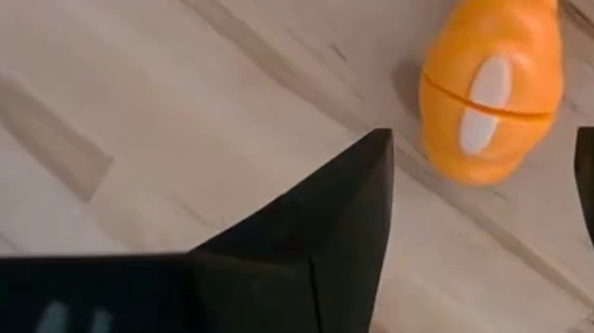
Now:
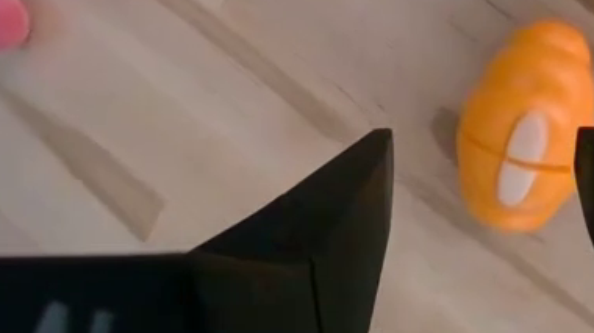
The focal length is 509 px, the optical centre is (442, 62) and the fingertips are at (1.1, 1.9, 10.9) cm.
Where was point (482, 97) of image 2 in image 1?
[445, 44]
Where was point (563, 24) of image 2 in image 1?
out of view
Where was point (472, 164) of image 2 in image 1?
[435, 114]
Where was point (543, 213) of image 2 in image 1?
[507, 163]
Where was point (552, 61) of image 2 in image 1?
[518, 7]
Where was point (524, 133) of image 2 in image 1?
[488, 78]
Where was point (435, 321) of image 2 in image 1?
[395, 280]
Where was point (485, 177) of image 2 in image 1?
[447, 126]
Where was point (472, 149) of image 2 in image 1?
[434, 95]
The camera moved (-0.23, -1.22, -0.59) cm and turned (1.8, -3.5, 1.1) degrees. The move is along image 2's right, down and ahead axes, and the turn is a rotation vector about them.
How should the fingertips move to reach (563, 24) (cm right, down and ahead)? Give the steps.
Match in image 1: out of view, so can't triangulate
Depth by eye ≈ 16.0 cm
Right of the camera = (x - centre x) × depth / focal length = (563 - 442) × 16.0 / 509 = 3.8 cm
Down from the camera = (y - centre y) × depth / focal length = (24 - 62) × 16.0 / 509 = -1.2 cm
Offset = (right, down, depth) - fingertips = (3.8, -1.2, 16.0) - (1.1, 1.9, 10.9) = (2.7, -3.1, 5.1) cm
Between the fingers? no
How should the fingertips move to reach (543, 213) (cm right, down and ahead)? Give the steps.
Match in image 1: (507, 163)
Lens distortion: small
With the camera's turn undone = (507, 163) rotated by (-1.8, 3.5, -1.1) degrees = (542, 179)
Parallax in y = 179 - 213 = -34 px
Pixels from centre = 179 - 62 = 117 px
Depth = (focal length × move down - pixels from centre × move ahead) / parallax = (509 × (-1.22) - 117 × (-0.59)) / (-34) = (-620.98 - (-69.03)) / (-34) = -551.95 / (-34) = 16.2 cm
Right of the camera = (x - centre x) × depth / focal length = (543 - 442) × 16.2 / 509 = 3.2 cm
Down from the camera = (y - centre y) × depth / focal length = (213 - 62) × 16.2 / 509 = 4.8 cm
Offset = (right, down, depth) - fingertips = (3.2, 4.8, 16.2) - (1.1, 1.9, 10.9) = (2.1, 2.9, 5.3) cm
Between the fingers? no
